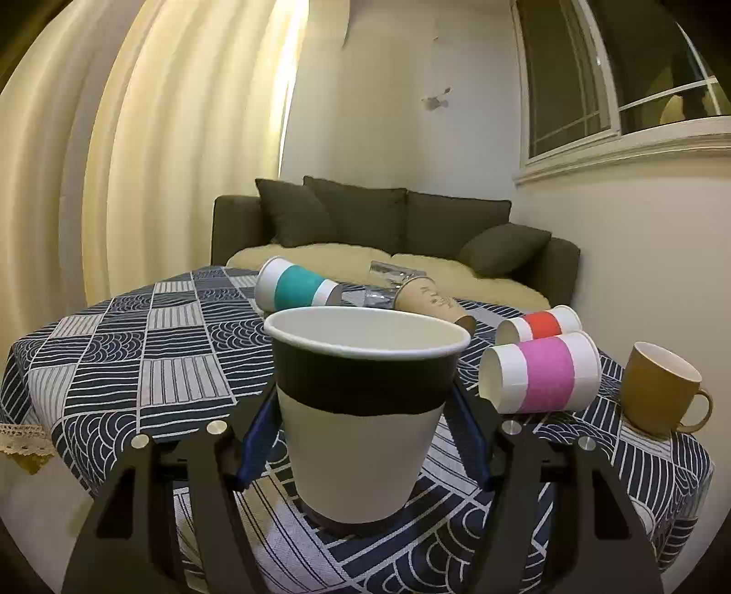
Along the camera's viewing axis, pixel <503, 473> is six centimetres out.
Along the camera's viewing axis, pixel <413, 135> is one hundred thirty-three centimetres out.
Along the camera's viewing axis, pixel <542, 134> is ninety-nine centimetres out.
Along the camera's viewing axis, pixel <227, 328> is thirty centimetres out.
Along the camera's viewing axis, pixel <140, 405> is fourteen centimetres out.
Along the camera's viewing axis, pixel <290, 198> is one hundred seven centimetres out.
Pixel <428, 443> appears at a camera distance of nine centimetres.
